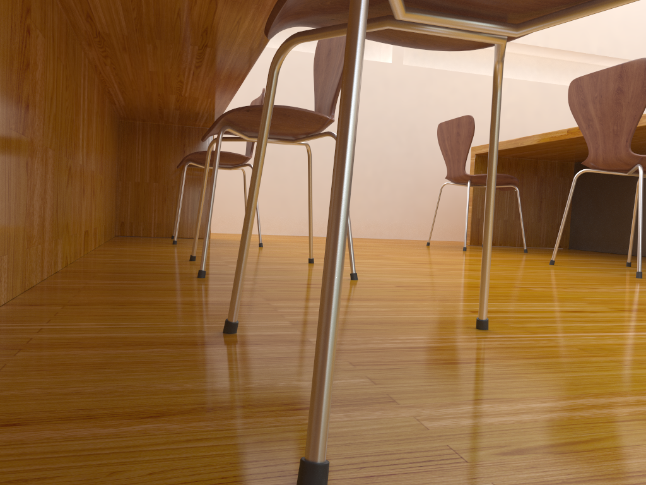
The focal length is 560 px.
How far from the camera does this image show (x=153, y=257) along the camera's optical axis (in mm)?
1665

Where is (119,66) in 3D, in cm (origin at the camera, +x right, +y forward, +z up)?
(-60, 164, 52)

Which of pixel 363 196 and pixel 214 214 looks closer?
pixel 214 214

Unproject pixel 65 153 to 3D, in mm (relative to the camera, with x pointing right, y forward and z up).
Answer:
(-592, 1289, 204)

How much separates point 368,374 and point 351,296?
52 centimetres

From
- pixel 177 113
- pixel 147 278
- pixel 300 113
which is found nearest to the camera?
pixel 147 278

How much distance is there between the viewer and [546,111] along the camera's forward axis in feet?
13.8

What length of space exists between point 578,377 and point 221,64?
1305 millimetres

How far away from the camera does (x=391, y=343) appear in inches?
26.8

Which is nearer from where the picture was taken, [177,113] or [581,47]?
[177,113]

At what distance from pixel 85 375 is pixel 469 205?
3.17m

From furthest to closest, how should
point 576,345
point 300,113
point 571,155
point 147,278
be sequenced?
point 571,155 → point 300,113 → point 147,278 → point 576,345

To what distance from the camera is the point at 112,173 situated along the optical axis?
8.03 ft

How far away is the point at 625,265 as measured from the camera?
2295 millimetres

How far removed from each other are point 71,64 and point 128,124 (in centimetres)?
141

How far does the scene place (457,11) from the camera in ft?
1.74

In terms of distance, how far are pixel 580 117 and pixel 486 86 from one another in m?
2.15

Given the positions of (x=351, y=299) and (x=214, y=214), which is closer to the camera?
(x=351, y=299)

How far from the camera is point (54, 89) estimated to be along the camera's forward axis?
3.73 ft

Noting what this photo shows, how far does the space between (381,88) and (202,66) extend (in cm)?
242

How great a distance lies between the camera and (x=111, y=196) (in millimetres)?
2421

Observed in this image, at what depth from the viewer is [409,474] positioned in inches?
13.3

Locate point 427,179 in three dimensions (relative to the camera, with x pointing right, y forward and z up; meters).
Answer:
(0.74, 3.97, 0.45)
